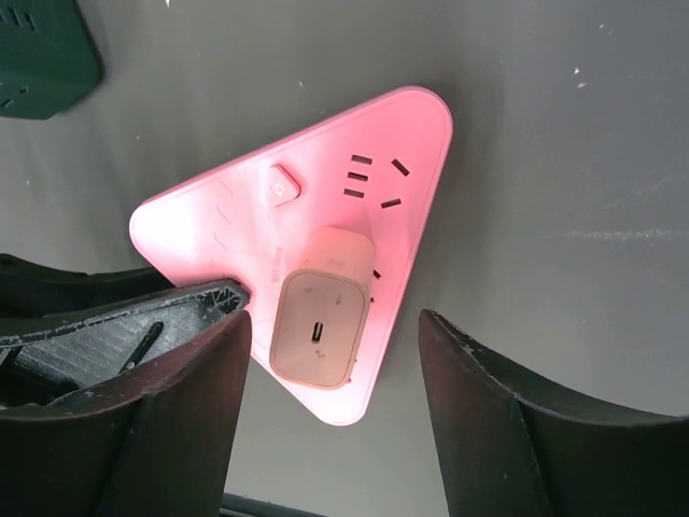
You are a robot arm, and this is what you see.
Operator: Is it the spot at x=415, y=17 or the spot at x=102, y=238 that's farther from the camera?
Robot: the spot at x=102, y=238
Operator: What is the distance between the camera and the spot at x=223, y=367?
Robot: 11.2 cm
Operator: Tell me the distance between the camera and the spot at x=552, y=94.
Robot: 15.5 cm
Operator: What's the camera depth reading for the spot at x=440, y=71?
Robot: 16.6 cm
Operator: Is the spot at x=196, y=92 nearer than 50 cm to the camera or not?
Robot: yep
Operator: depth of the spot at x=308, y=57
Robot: 18.2 cm
